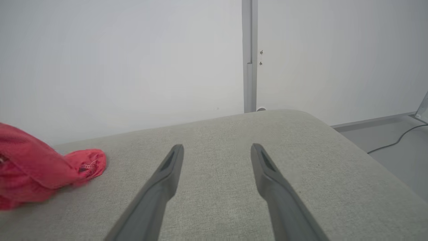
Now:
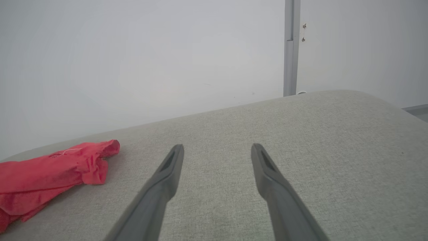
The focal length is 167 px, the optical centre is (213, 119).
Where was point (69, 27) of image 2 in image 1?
[34, 37]
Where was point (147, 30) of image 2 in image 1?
[116, 45]
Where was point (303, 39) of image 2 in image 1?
[260, 63]
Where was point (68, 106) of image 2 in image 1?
[26, 115]
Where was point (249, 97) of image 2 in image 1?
[214, 112]
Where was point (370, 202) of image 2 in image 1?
hidden
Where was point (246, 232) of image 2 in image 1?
[188, 232]
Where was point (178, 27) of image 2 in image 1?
[146, 46]
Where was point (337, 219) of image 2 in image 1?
[258, 218]
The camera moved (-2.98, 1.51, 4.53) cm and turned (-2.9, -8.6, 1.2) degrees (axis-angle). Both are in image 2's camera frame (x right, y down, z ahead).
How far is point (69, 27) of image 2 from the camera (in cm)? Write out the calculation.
In image 1: (34, 37)
Lens distortion: too large to triangulate
Depth by eye ≈ 45.0 cm
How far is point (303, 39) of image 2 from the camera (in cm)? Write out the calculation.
In image 1: (260, 63)
Lens distortion: small
Without the rotation = (260, 63) rotated by (2.9, 8.6, -1.2) degrees = (288, 49)
Shift in x = 288 - 303 = -15 px
Pixels from centre = 288 - 213 = 75 px
Depth = (focal length · move right - pixels from centre · move ahead) / shift = (167 · (-2.98) - 75 · 4.53) / (-15) = (-497.66 - 339.75) / (-15) = -837.41 / (-15) = 55.8 cm
